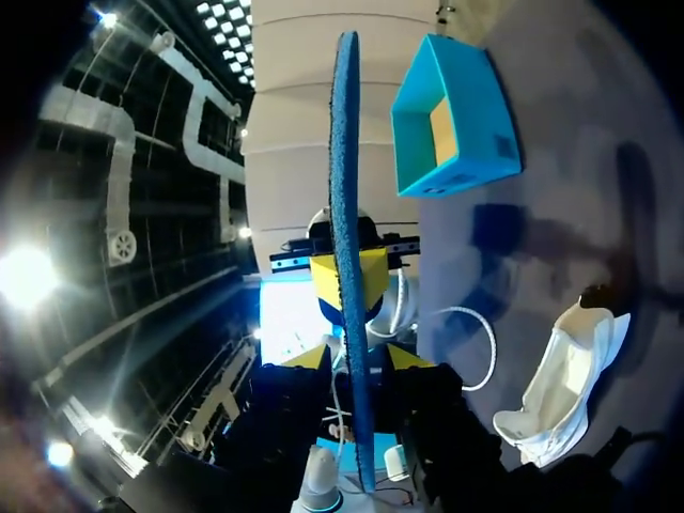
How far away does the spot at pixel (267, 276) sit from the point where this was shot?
202.2cm
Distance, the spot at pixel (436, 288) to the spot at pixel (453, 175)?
45.0cm
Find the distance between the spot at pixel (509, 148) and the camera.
28.2cm
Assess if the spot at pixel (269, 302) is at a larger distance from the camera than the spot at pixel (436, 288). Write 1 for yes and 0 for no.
1
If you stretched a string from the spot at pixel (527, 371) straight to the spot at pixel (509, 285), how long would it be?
17.3cm
